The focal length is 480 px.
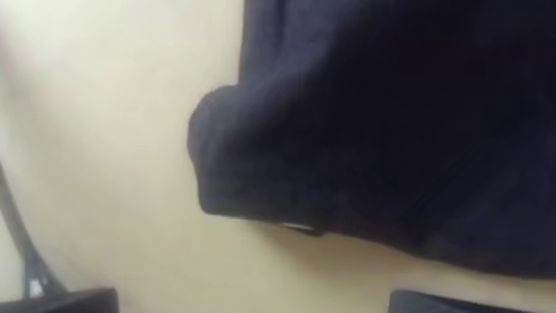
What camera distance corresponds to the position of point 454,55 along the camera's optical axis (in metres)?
0.149

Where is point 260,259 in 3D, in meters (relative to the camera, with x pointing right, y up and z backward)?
(-0.008, -0.045, -0.204)

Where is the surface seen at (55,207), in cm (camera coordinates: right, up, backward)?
(-12.2, -2.7, -23.9)

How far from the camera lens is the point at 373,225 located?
0.167 m

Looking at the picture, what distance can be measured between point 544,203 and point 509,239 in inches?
0.75

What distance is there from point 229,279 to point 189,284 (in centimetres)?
2.2

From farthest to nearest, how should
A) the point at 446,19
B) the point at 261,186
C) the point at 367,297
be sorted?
the point at 367,297
the point at 261,186
the point at 446,19

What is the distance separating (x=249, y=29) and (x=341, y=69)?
0.179ft

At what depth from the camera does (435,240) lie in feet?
0.557

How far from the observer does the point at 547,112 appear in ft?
0.498

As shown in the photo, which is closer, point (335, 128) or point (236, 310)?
point (335, 128)

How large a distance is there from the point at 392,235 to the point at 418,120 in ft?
0.143

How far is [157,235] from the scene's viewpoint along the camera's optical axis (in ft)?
0.719

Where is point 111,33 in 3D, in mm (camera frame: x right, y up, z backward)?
(-78, 59, -210)

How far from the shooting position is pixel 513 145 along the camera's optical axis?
0.513 ft

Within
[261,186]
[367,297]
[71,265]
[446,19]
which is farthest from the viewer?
[71,265]

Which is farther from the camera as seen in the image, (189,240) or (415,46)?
(189,240)

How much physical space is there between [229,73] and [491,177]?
0.366 ft

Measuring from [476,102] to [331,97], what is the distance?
0.052 metres

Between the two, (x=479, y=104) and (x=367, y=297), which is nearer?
(x=479, y=104)

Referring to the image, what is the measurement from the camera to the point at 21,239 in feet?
0.833

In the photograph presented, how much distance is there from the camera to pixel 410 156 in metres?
0.160

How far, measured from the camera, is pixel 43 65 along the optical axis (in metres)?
0.227
